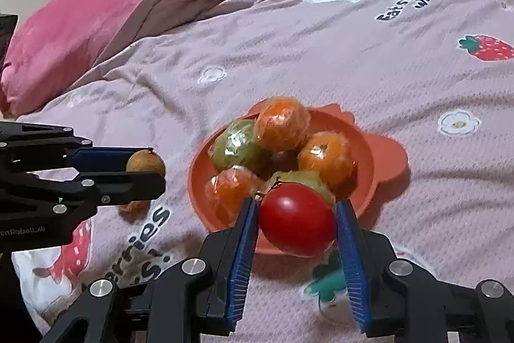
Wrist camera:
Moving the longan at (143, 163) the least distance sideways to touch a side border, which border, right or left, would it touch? Left
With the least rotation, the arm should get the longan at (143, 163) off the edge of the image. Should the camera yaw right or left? Right
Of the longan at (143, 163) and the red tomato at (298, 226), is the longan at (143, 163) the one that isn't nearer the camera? Yes
